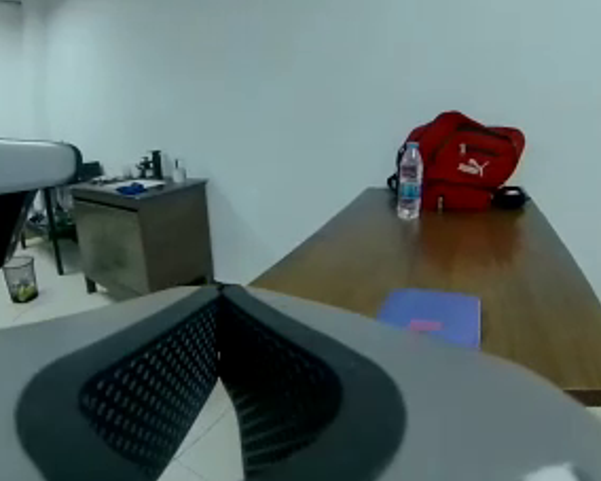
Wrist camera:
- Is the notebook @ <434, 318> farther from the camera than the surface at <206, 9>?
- No.
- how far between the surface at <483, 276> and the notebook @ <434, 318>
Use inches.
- Roughly 7.0 inches.
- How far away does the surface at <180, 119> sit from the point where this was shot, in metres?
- Roughly 1.656 metres.
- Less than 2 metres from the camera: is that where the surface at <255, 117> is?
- Yes.
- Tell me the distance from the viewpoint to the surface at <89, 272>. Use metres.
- Roughly 1.850 metres.
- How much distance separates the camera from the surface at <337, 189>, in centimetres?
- Roughly 140.5 centimetres.
